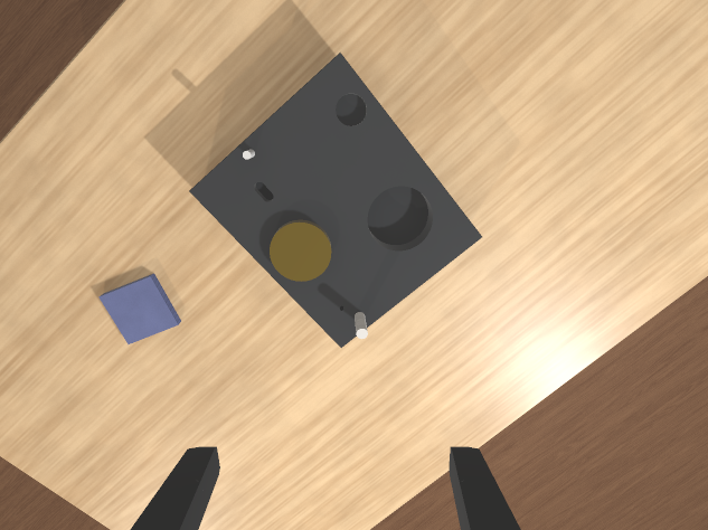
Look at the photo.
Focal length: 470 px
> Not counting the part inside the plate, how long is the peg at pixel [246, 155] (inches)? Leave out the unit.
0.8
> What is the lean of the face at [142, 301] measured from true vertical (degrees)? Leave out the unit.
90
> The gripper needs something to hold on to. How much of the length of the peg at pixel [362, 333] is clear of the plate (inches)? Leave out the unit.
1.4
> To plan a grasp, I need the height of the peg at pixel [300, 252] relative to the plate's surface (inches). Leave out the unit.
0.4
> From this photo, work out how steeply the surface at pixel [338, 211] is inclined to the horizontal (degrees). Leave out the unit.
0
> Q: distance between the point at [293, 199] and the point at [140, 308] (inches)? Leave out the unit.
7.3
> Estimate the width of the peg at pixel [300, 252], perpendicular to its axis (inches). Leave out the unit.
2.0
